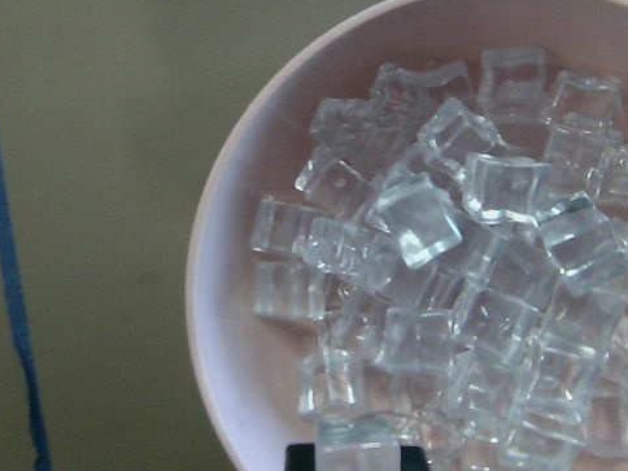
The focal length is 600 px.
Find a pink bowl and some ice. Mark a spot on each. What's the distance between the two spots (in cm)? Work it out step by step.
Pink bowl: pixel (592, 29), depth ≈ 19.8 cm
Ice: pixel (502, 186), depth ≈ 21.6 cm
Gap in the image plane ≈ 5.8 cm
Depth gap = 21.6 - 19.8 = 1.8 cm
Distance = √(gap in the image plane² + depth gap²) = √(5.8² + 1.8²) = 6.1 cm
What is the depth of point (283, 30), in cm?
29.0
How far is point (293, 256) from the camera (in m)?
0.24
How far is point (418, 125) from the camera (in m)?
0.24
